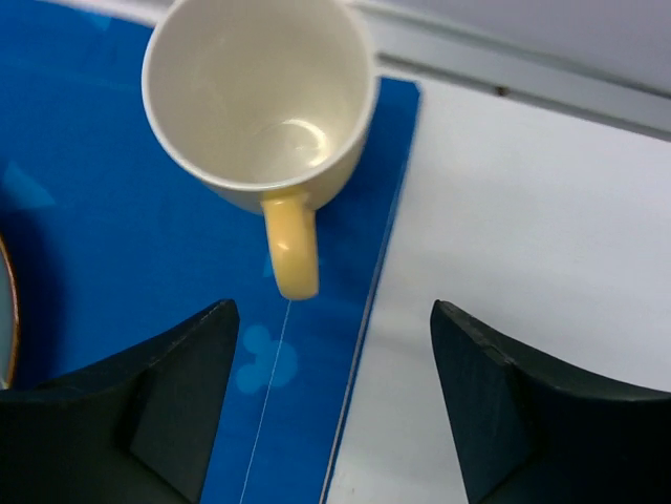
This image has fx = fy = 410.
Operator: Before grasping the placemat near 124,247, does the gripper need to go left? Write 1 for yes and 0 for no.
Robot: 1
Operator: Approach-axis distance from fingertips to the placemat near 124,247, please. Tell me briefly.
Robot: Around 70 mm to go.
